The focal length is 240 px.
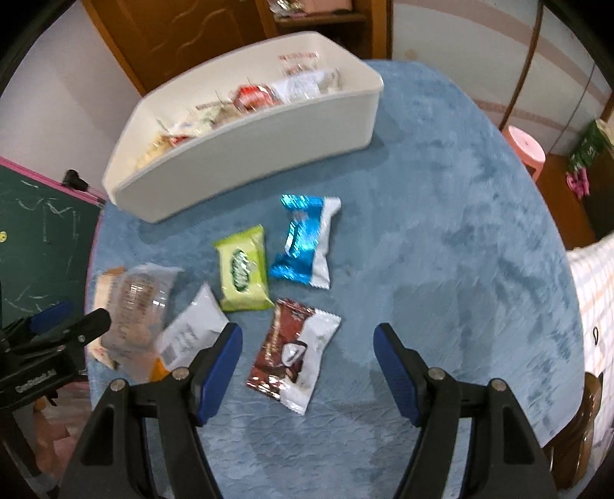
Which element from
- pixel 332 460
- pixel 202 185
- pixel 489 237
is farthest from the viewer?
pixel 202 185

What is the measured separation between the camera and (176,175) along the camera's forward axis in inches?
7.58

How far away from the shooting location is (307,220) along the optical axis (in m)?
0.19

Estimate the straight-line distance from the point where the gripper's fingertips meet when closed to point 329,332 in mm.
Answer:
49

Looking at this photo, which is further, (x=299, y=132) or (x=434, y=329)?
(x=299, y=132)

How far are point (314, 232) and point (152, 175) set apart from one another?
0.17 m

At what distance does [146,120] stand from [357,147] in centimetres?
34.9

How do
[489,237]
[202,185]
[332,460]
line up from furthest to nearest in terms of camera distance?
[202,185] > [489,237] > [332,460]

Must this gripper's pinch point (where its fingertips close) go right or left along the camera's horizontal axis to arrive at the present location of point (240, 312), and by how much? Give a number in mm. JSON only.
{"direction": "left", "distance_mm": 60}

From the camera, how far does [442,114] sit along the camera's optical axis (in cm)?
24.8

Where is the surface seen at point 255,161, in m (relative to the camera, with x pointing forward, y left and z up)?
(0.216, 0.052, 0.103)

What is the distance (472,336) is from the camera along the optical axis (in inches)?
6.25

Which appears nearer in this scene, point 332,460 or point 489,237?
point 332,460

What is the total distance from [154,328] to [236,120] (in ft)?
0.66

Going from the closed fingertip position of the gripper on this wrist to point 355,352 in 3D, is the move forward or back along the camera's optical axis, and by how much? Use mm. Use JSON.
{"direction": "forward", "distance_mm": 44}

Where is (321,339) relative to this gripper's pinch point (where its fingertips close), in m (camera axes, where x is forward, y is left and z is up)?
(0.042, -0.009, -0.021)

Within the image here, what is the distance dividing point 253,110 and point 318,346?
0.25m

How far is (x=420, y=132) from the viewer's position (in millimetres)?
238

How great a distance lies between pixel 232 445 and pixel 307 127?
0.30 meters

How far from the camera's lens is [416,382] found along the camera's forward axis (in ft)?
0.23

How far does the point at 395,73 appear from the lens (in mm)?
296

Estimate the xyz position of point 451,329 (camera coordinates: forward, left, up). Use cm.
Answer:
(16.5, -12.1, -5.5)

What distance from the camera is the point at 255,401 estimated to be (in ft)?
0.56

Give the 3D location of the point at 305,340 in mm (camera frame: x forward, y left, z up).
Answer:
(170, 1, -57)

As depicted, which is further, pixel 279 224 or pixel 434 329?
pixel 279 224

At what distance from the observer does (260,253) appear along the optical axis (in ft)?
0.67

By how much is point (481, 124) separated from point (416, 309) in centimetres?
31.0
